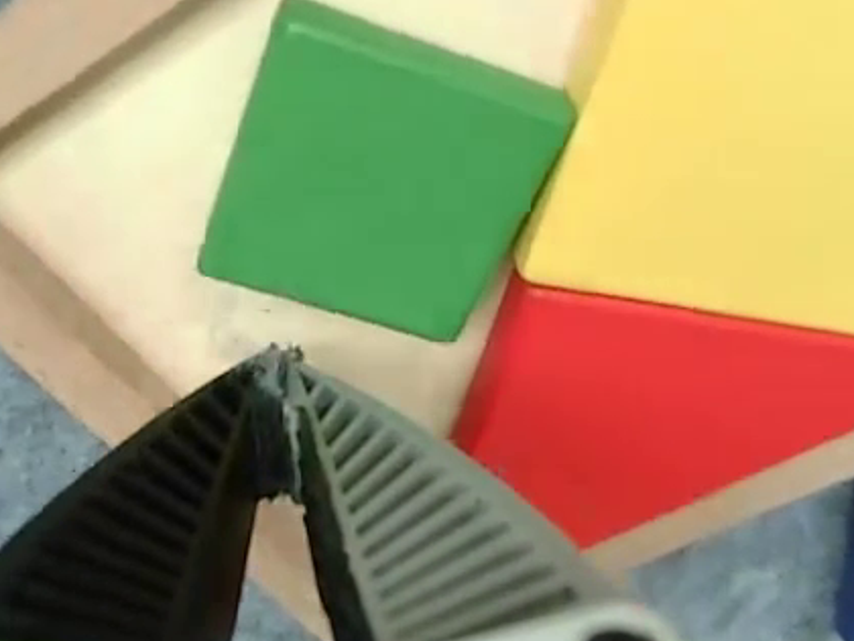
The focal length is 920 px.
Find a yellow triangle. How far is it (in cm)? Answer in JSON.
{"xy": [753, 171], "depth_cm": 10.8}
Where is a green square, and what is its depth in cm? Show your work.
Position in the image: (391, 161)
Opposite edges: (239, 131), (519, 224)
Span in the image = √((519 − 239)² + (224 − 131)²) = 295 px
True span ≈ 3.5 cm
Depth = focal length × true span ÷ span in the image = 920 × 3.5 ÷ 295 = 10.9 cm
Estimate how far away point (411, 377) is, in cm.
13.4
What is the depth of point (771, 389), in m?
0.125
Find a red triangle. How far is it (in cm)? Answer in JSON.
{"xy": [617, 408], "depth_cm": 12.7}
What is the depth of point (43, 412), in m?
0.140
